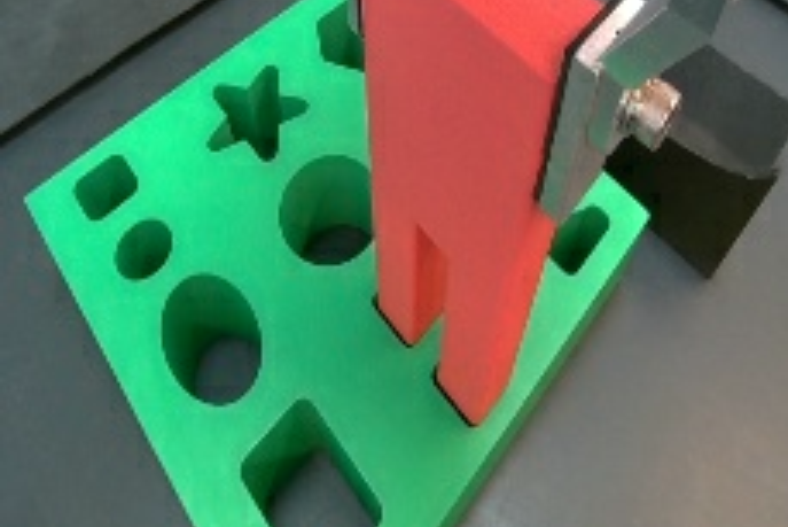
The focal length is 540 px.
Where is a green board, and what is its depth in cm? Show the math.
Pixel: (235, 208)
Opposite edges: (93, 152), (498, 455)
Size in pixels = sqrt((498 - 93)**2 + (455 - 152)**2) = 506 px
Real size ~ 23.8 cm
Depth = focal length * real size / size in pixels = 540 * 23.8 / 506 = 25.4 cm
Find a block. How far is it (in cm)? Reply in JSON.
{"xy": [469, 32], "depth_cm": 12.1}
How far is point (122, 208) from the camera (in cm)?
27.0
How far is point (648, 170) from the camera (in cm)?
32.1
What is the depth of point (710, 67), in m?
0.366
